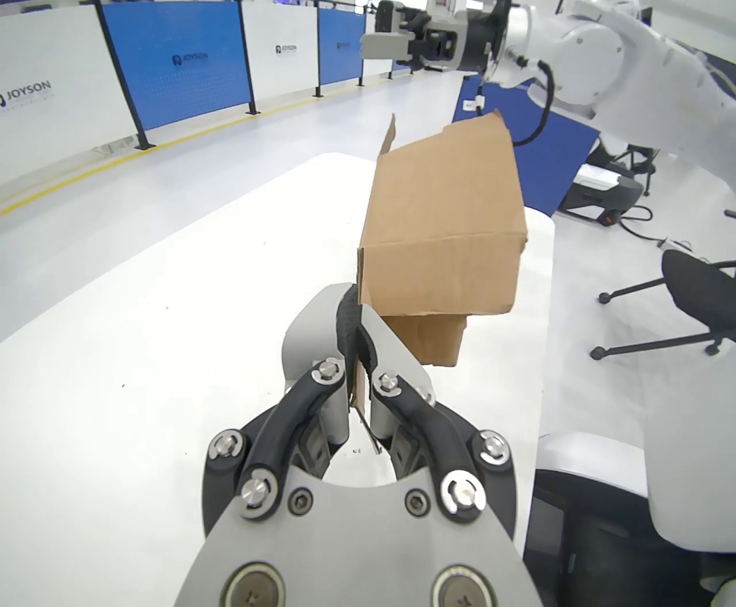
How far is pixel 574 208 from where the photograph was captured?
200.3 cm

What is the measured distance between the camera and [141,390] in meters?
0.28

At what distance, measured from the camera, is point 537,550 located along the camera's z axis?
523 millimetres

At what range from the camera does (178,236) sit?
453 millimetres

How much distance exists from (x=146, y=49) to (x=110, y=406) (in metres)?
3.21

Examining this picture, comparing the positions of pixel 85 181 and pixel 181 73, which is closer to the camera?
pixel 85 181

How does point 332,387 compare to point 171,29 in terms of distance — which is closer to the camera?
point 332,387

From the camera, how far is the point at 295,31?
309.2 centimetres

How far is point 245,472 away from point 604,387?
1.48m

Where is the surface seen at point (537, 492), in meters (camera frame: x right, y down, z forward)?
(0.408, 0.412, 0.597)

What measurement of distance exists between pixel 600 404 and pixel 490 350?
107.7 centimetres

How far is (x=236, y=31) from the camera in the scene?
2.54m

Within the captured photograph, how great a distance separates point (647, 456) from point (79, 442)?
0.57 m

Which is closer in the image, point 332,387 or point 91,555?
point 332,387

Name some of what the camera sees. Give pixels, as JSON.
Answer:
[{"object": "office chair", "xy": [689, 286]}]

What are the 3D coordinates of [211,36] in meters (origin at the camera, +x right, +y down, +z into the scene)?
(-1.390, -2.593, 2.386)

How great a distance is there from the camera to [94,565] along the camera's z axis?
178 millimetres

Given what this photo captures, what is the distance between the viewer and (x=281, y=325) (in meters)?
0.34
